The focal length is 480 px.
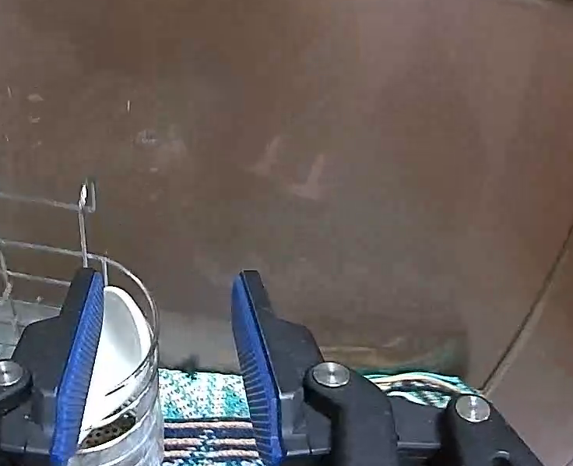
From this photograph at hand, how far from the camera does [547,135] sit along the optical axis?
0.241 metres

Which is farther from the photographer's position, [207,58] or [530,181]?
[530,181]

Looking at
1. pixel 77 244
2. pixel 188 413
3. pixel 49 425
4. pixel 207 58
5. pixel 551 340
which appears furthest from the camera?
pixel 551 340

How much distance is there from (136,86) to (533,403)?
45.6 centimetres

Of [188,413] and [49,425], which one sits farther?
[188,413]

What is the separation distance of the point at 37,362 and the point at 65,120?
0.166m

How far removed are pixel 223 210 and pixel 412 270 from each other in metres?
0.122

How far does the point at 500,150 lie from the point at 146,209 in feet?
0.638

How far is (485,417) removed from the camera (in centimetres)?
7.8

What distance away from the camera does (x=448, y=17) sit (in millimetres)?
197

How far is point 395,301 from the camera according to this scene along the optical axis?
11.90 inches

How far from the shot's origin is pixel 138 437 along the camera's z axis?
0.185 meters

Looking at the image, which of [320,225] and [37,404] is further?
[320,225]

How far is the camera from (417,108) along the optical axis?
0.224 metres

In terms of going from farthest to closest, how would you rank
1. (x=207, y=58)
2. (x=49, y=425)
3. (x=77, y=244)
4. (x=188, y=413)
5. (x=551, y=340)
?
(x=551, y=340), (x=188, y=413), (x=77, y=244), (x=207, y=58), (x=49, y=425)

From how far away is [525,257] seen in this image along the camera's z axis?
294 mm

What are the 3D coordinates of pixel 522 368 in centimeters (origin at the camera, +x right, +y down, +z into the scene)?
(21.1, 12.1, 37.3)

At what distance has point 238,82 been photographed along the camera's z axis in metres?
0.207

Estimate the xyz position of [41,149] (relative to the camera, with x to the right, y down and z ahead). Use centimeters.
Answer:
(-12.2, -4.0, 21.6)

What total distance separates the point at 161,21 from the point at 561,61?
20.7 centimetres

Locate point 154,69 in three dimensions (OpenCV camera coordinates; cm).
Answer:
(-5.7, -7.2, 19.9)

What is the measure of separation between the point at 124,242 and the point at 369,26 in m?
0.169

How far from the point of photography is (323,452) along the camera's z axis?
73 millimetres
